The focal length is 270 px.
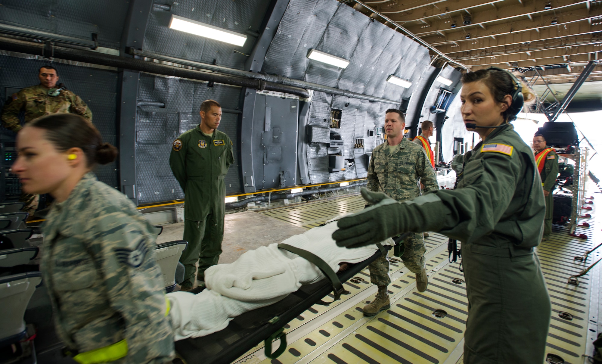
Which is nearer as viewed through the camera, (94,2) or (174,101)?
(94,2)

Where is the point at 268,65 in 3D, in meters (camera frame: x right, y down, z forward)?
(-0.74, -2.61, 6.07)

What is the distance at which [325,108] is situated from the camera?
7832 millimetres

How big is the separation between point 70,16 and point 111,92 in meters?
1.06

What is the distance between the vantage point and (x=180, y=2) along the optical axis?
14.5 ft

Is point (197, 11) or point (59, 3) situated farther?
point (197, 11)

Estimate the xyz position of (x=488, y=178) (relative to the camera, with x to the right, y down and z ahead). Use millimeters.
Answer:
(749, -13, 1076)

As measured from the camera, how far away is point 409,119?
11359 mm

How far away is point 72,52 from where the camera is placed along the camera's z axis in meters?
3.70

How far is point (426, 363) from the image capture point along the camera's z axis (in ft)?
7.07

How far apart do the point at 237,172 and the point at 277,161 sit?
1.14 metres

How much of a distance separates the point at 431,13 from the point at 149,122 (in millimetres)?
7630

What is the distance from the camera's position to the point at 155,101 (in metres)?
4.87

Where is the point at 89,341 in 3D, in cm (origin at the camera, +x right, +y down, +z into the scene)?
(-83, 63, 106)

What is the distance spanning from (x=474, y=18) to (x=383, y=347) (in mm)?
9335

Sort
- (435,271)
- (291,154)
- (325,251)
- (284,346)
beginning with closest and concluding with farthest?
1. (284,346)
2. (325,251)
3. (435,271)
4. (291,154)

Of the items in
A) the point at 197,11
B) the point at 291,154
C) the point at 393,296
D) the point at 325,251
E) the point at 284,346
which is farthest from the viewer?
the point at 291,154

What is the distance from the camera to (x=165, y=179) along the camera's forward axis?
5.12 metres

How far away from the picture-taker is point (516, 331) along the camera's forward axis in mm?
1297

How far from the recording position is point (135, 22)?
407cm

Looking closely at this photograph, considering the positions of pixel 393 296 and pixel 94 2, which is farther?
pixel 94 2

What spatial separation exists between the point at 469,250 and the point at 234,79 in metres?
5.05

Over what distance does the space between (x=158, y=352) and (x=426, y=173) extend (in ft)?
10.0
